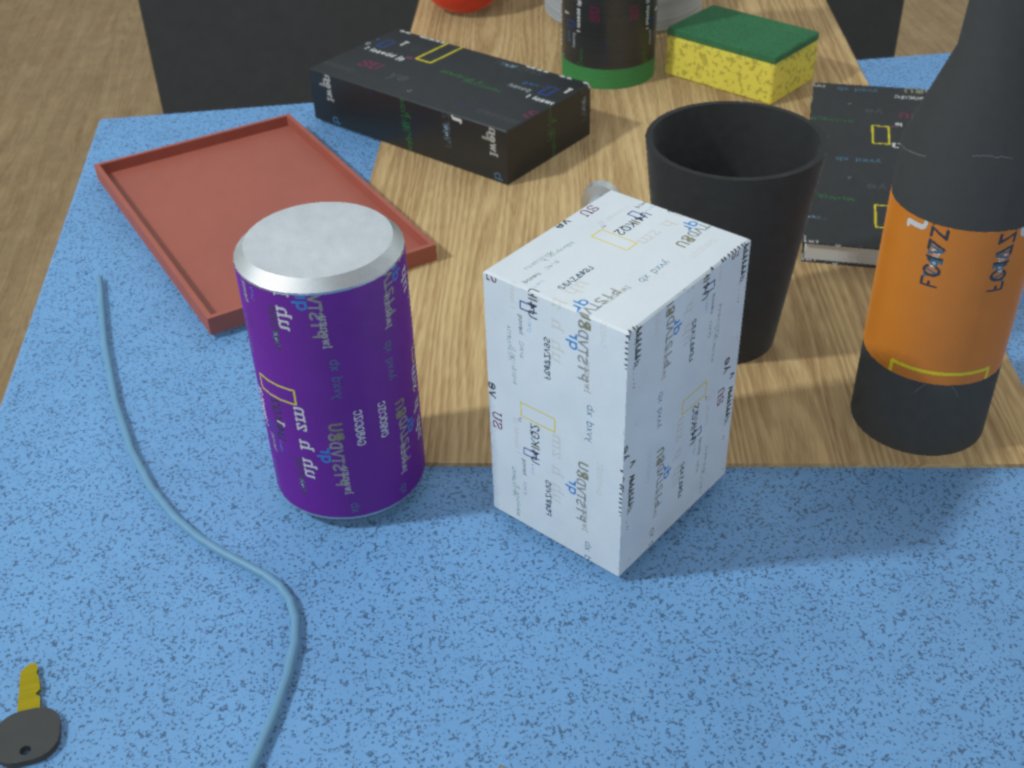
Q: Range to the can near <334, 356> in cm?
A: Its depth is about 44.9 cm.
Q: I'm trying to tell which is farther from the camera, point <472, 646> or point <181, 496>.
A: Point <181, 496> lies farther out.
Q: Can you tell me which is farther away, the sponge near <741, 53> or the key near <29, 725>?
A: The sponge, by depth.
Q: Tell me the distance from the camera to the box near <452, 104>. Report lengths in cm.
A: Its depth is about 75.3 cm.
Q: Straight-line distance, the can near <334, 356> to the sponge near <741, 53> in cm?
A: Roughly 48.8 cm.
